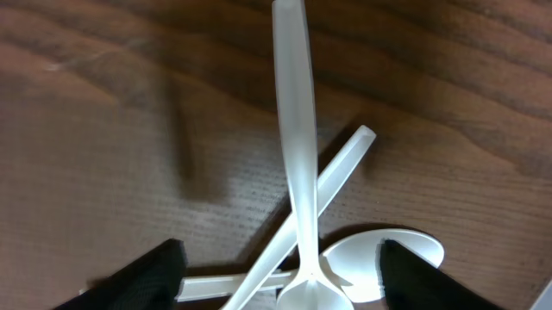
**The surface at (289, 20) vs the surface at (231, 257): is the first one nearer the camera? (Y/N)**
Y.

**The surface at (438, 107) vs the surface at (532, 258): is the first one nearer the camera? (Y/N)**
Y.

**Could you estimate how far the surface at (64, 123) is from the camera? Reply in plain English.**
It's roughly 4.1 in from the lens.

**how far away is the surface at (264, 173) from the camera in this shot
Reply in plain English.**
It's 4.5 in away.

**Quick one: depth of the surface at (266, 263)? Reply in plain English.**
About 4.9 in.

**Based on this photo, what's the distance between the surface at (438, 107) and the surface at (64, 123)? Reply in plain English.**
About 5.6 in, straight-line.

**Please estimate how far the surface at (264, 173) lies from the surface at (289, 20). Reply in plain English.**
The distance is about 2.3 in.

